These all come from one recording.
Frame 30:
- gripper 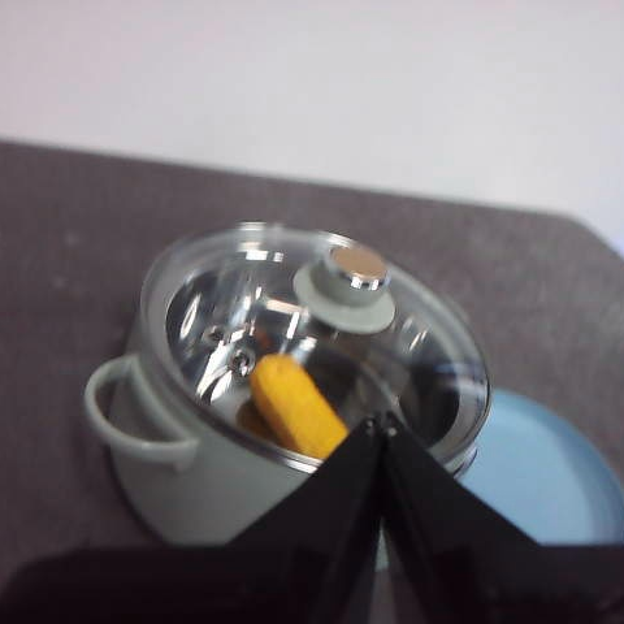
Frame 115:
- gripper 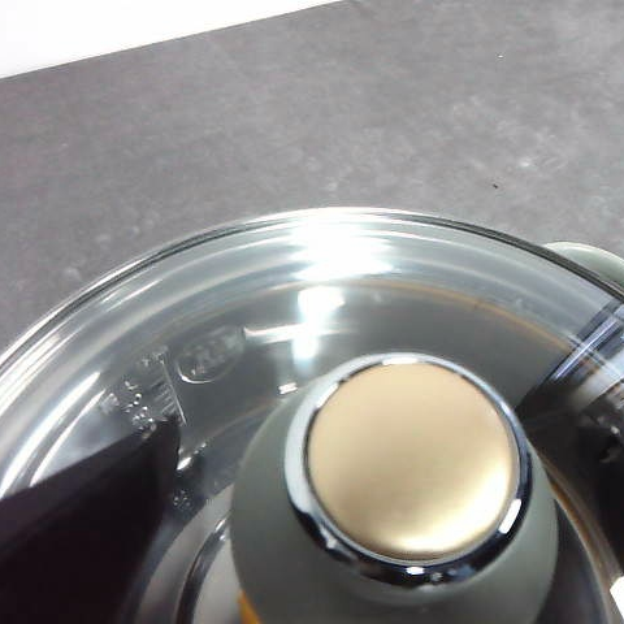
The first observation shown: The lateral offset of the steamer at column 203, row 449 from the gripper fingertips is 9cm left.
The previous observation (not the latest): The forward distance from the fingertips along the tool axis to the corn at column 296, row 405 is 24cm.
